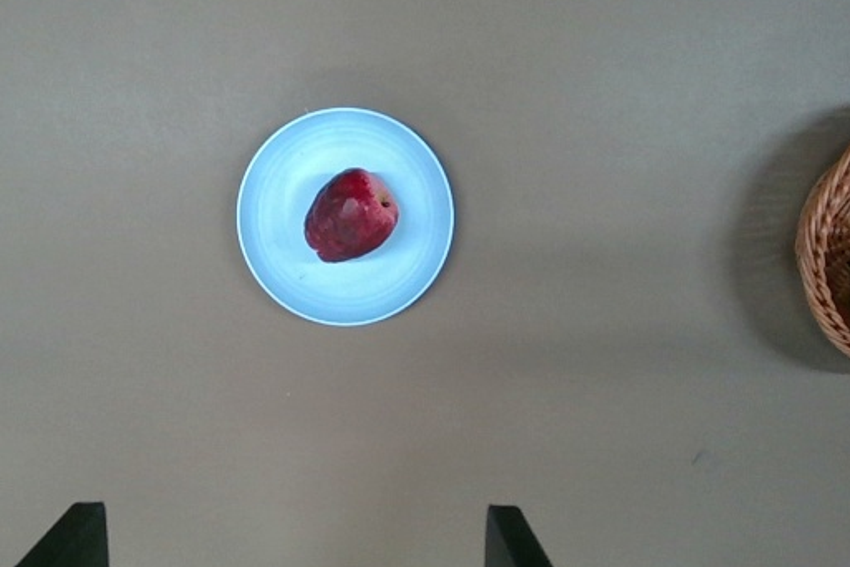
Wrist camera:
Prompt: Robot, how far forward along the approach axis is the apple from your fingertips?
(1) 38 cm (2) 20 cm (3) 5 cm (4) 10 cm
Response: 1

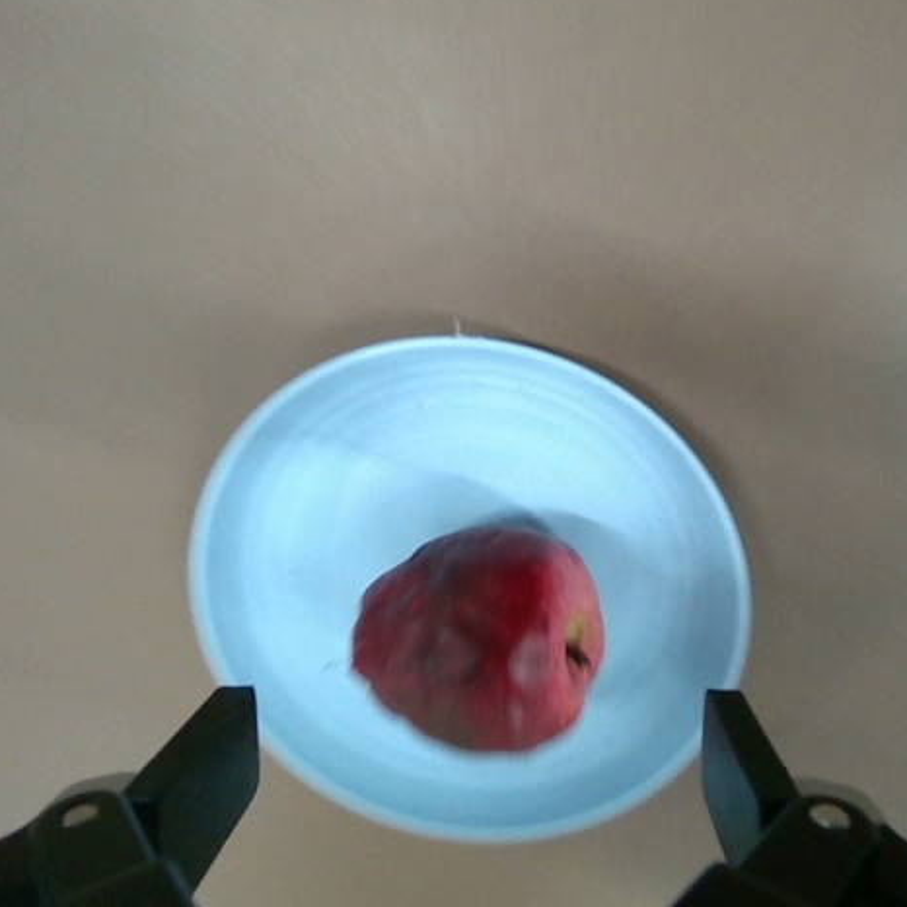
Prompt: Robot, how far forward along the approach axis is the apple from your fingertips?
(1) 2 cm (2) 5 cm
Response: 2

